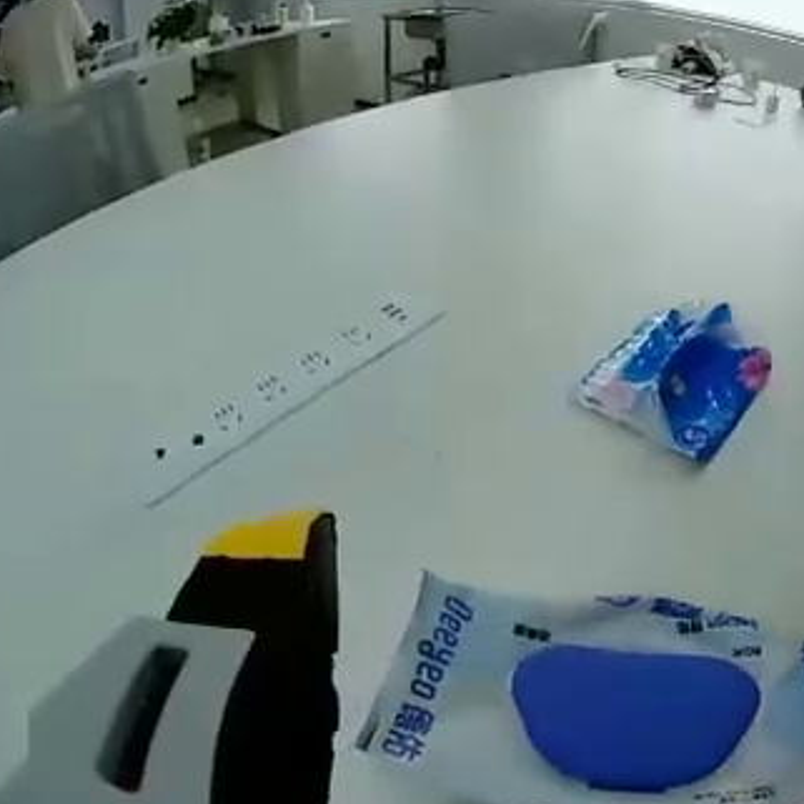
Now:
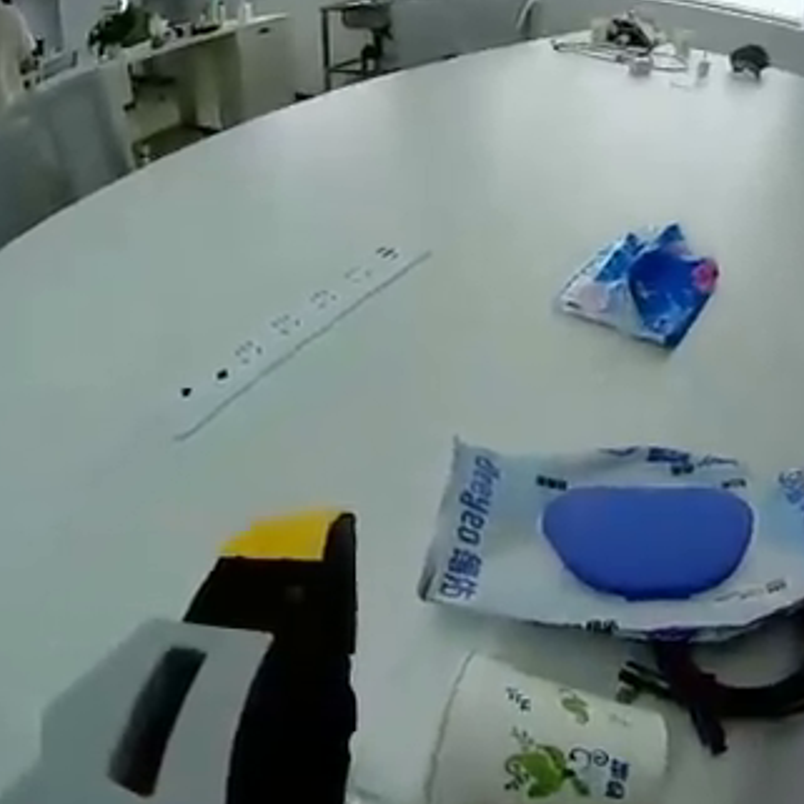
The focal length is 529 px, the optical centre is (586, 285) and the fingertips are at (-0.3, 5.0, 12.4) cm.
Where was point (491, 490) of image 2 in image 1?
[457, 638]
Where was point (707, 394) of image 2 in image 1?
[737, 527]
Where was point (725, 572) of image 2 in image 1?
[711, 764]
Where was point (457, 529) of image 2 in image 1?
[410, 681]
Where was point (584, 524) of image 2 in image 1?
[559, 693]
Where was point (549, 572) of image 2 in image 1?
[508, 743]
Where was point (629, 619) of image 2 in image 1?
out of view
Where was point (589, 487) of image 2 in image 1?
[574, 645]
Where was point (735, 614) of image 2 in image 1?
out of view
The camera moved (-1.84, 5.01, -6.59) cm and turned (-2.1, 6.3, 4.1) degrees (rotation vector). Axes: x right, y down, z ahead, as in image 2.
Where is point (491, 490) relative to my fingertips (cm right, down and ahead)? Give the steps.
In image 1: (457, 638)
Lens distortion: too large to triangulate
Depth by eye ≈ 26.3 cm
Right of the camera ≈ -5.0 cm
Down from the camera ≈ 10.9 cm
Offset = (right, down, depth) - fingertips = (-5.0, 10.9, 26.3) - (-0.3, 5.0, 12.4) = (-4.7, 5.9, 13.9) cm
If I closed now, would that point be between the fingertips? no
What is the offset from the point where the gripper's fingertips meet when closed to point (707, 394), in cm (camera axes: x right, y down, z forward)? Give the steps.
In image 1: (737, 527)
Lens distortion: too large to triangulate
Depth by eye ≈ 36.4 cm
Right of the camera ≈ 8.6 cm
Down from the camera ≈ 7.8 cm
Offset = (right, down, depth) - fingertips = (8.6, 7.8, 36.4) - (-0.3, 5.0, 12.4) = (8.9, 2.8, 24.0) cm
If I closed now, would that point be between the fingertips? no
